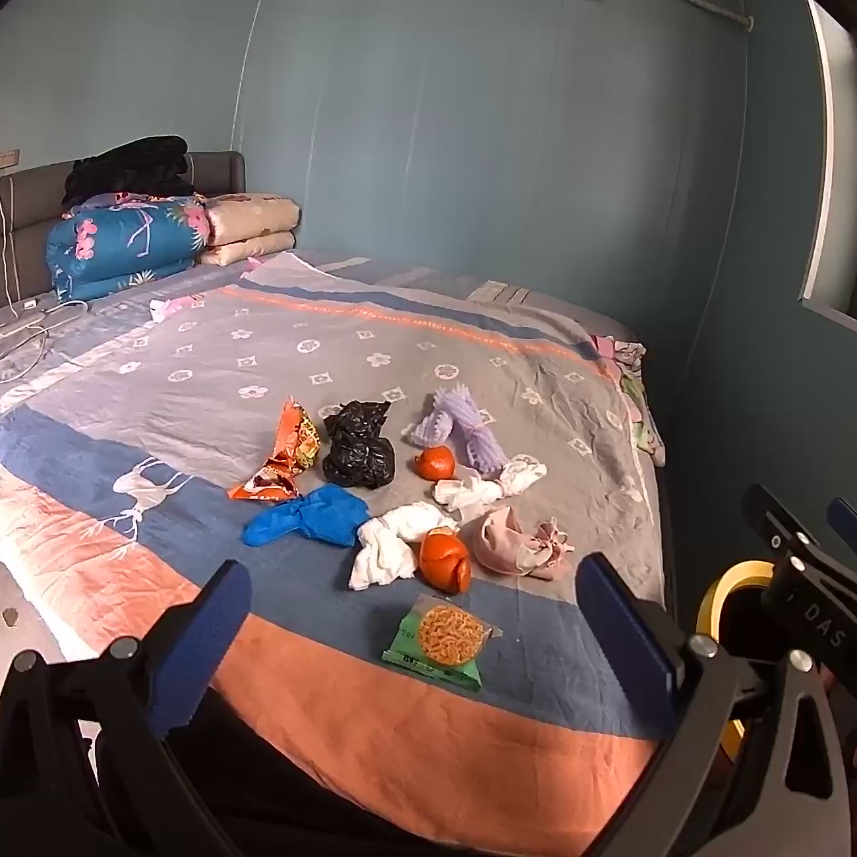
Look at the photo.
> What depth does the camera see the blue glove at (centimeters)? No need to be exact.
38 centimetres
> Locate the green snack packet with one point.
x=442, y=643
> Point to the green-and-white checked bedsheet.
no green-and-white checked bedsheet in this image
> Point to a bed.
x=82, y=461
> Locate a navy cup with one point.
no navy cup visible
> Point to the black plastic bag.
x=357, y=444
